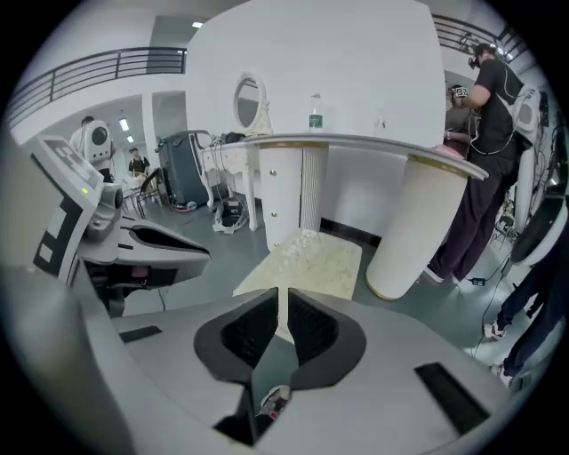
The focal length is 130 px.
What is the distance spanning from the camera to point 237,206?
1467mm

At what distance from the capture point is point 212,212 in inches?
63.00

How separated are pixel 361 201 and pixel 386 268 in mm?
547

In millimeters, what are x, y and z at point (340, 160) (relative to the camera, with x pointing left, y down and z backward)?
(-404, -468, -890)

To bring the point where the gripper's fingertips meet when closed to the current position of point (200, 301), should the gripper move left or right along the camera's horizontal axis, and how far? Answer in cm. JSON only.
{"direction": "left", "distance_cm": 48.2}

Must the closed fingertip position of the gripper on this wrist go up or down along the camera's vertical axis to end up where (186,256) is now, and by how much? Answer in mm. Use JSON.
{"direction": "up", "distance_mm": 21}

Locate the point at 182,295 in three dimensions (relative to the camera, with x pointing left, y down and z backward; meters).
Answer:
(0.636, 0.445, -0.662)

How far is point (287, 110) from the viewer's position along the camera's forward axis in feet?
3.151

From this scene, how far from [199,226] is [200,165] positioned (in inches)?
33.73

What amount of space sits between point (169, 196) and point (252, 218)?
1981 mm

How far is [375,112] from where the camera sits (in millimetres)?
603

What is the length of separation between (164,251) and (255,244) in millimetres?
999

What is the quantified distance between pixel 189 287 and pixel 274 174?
859mm

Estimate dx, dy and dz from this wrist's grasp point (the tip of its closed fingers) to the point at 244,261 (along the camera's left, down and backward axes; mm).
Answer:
(276, 214, -812)

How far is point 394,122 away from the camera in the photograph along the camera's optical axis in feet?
1.849

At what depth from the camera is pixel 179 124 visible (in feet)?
7.296

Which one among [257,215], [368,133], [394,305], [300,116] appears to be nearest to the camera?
[394,305]

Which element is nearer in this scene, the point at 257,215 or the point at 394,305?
the point at 394,305

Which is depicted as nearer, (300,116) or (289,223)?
(289,223)

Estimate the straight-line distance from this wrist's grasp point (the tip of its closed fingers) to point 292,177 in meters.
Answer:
0.569

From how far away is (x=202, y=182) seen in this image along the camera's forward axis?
166.9 centimetres

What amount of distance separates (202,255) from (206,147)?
5.152 feet

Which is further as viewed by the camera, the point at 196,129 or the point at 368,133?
the point at 196,129

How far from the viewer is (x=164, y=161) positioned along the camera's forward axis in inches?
57.10

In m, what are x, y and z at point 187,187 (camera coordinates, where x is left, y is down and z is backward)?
(1.314, -0.501, -1.548)

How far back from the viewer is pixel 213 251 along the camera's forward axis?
39.82 inches

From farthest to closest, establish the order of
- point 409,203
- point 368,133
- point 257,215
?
1. point 257,215
2. point 368,133
3. point 409,203
